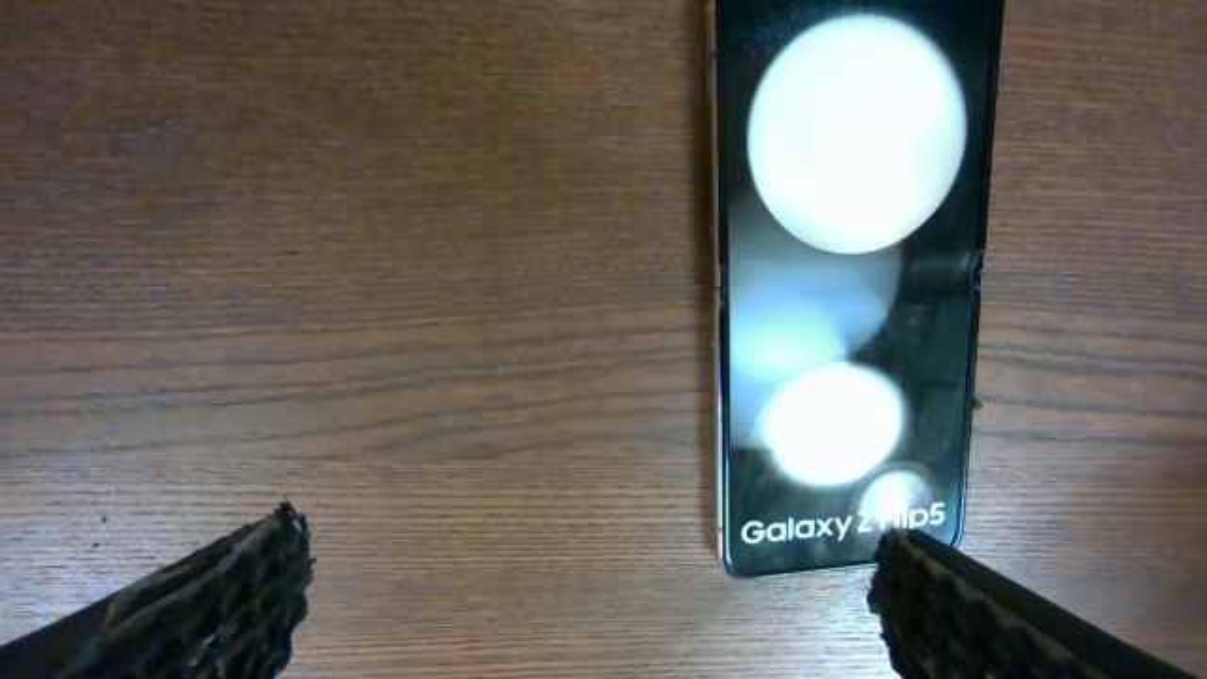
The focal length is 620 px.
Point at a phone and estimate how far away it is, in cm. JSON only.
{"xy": [853, 82], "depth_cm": 14.8}
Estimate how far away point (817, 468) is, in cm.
16.6
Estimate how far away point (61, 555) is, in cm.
15.7
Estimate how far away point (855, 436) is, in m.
0.166
